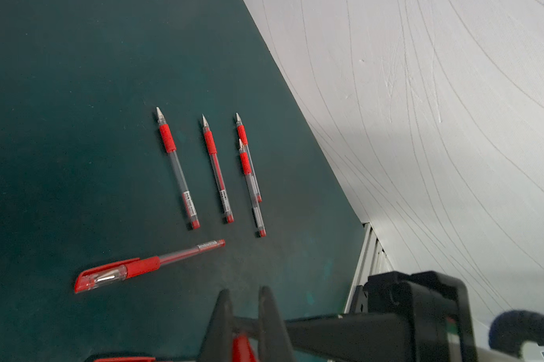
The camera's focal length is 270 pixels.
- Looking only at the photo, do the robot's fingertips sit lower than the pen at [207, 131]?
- yes
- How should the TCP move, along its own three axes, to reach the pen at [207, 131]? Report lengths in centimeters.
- left 4.5 cm, down 4.0 cm and forward 26.2 cm
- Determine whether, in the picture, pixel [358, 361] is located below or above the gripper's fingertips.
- below
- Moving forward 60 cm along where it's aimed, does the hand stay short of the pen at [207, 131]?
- no
